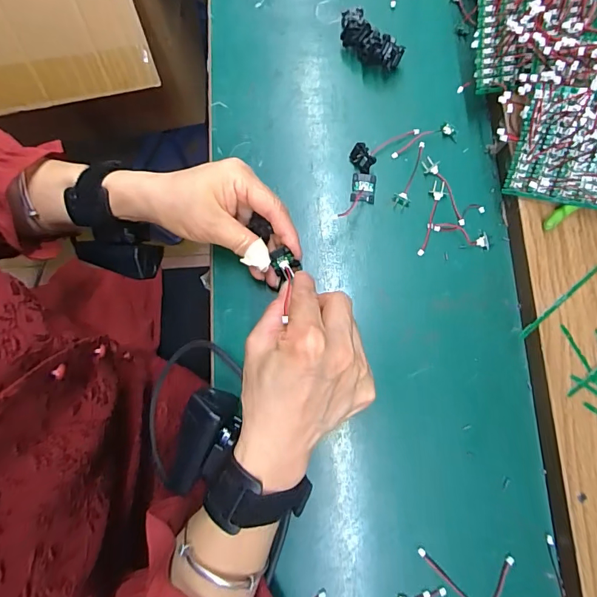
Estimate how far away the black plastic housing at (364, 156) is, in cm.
35.7
